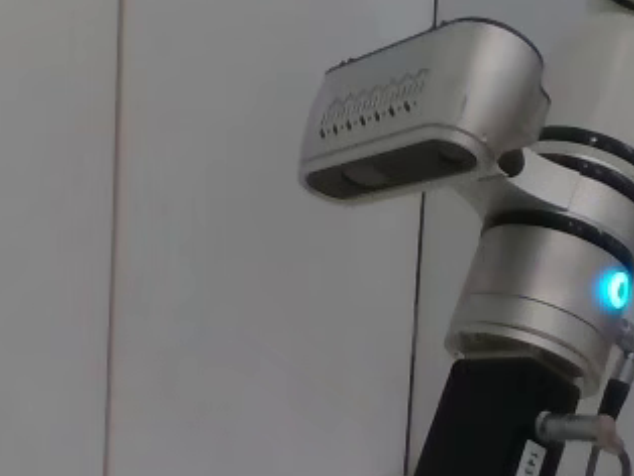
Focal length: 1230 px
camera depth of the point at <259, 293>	0.845 metres
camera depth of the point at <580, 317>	0.432 metres
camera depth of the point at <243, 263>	0.824 metres
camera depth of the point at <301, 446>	0.913 metres
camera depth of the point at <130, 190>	0.717 metres
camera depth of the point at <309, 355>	0.912 metres
